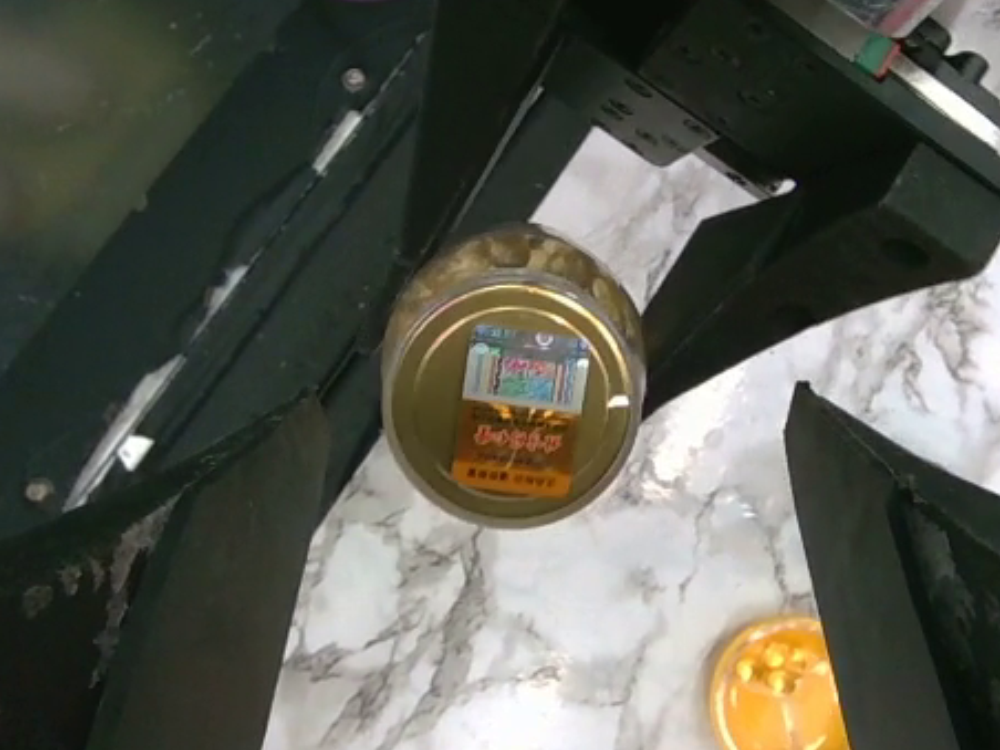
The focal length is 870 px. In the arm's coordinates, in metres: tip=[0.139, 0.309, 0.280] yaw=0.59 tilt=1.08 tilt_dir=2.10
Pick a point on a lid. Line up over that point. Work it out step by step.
Lid: pixel (512, 372)
Spot straight below the gripper: (552, 422)
Error right in the picture ≈ -0.007 m
Error up in the picture ≈ 0.006 m
Picture right, in the arm's axes = (cos(yaw), sin(yaw)) = (cos(0.59), sin(0.59)) = (0.831, 0.556)
Picture up, in the arm's axes = (-sin(yaw), cos(yaw)) = (-0.556, 0.831)
Move = error right · picture right + error up · picture up = -0.007 · (0.831, 0.556) + 0.006 · (-0.556, 0.831) = (-0.009, 0.001) m
Goal = tip + move = (0.139, 0.309) + (-0.009, 0.001) = (0.130, 0.310) m
Distance to move = √((-0.009)² + 0.001²) = 0.009 m
Lined up to begin with (within 0.02 m)? 0.009 < 0.02, so yes
